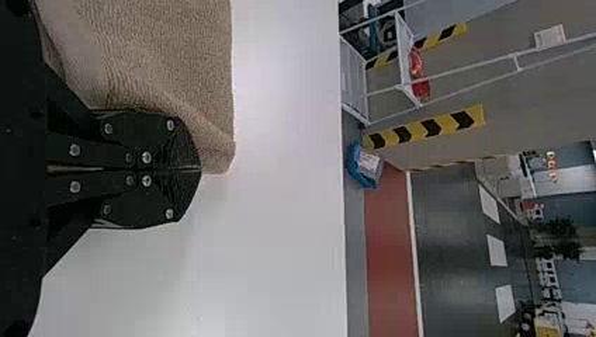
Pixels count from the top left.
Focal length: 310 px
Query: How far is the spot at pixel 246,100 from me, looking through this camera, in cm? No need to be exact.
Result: The spot at pixel 246,100 sits about 30 centimeters away.
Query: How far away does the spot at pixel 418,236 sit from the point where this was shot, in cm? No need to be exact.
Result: I'd estimate 292 centimeters.
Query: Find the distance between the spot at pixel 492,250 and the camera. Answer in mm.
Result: It's 5738 millimeters away.
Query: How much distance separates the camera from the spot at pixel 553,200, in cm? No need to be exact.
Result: About 1093 centimeters from the camera.
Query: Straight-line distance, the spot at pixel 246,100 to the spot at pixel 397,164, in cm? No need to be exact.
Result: Around 253 centimeters.
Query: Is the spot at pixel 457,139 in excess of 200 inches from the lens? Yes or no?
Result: no
